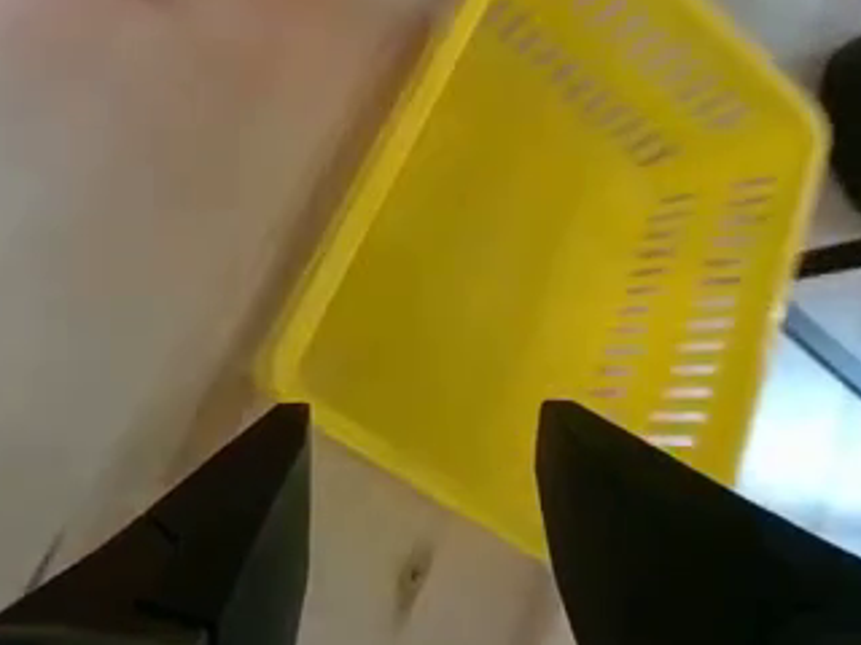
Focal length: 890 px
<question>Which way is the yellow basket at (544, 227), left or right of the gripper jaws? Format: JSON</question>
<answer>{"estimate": "right"}</answer>
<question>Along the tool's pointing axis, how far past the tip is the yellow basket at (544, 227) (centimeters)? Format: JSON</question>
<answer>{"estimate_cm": 16.2}</answer>
